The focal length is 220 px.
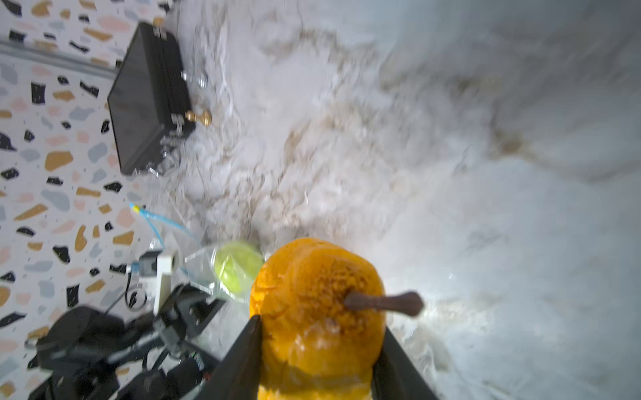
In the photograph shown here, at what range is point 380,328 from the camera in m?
0.076

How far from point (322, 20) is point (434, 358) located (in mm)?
372

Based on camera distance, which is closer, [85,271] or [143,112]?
[143,112]

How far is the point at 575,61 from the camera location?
0.155m

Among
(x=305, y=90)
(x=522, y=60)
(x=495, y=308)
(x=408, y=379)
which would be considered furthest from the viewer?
(x=305, y=90)

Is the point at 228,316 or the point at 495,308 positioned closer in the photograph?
the point at 495,308

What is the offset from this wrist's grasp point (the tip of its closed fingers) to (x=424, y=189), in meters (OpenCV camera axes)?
(0.106, -0.059, 0.124)

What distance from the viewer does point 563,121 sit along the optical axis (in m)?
0.161

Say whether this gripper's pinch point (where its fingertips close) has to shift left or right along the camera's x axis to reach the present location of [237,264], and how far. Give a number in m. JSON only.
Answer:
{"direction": "left", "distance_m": 0.111}

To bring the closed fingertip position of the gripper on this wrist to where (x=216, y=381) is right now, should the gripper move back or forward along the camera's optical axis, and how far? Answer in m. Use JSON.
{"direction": "back", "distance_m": 0.033}

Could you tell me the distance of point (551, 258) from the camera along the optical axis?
0.563ft

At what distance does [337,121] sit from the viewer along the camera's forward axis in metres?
0.269

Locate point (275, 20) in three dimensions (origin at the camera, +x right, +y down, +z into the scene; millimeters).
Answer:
(-56, -231, 311)

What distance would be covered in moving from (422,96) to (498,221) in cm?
12.3

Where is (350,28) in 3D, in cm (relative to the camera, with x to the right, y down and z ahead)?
(3.9, -17.6, 24.8)

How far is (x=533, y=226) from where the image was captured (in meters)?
0.176

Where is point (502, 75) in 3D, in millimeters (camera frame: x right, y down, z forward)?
(148, -92, 178)

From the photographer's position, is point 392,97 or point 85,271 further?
point 85,271

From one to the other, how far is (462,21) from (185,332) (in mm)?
501

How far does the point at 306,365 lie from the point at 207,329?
563mm

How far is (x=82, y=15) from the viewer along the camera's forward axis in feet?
1.651

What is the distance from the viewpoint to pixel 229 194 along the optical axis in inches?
16.38

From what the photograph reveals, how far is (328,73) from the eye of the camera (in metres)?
0.271

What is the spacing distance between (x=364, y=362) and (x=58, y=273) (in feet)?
2.872

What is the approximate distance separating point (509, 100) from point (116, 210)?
36.42 inches

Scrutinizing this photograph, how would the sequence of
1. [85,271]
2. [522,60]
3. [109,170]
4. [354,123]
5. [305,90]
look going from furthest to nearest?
1. [109,170]
2. [85,271]
3. [305,90]
4. [354,123]
5. [522,60]

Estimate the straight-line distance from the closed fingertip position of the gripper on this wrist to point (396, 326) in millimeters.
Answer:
197
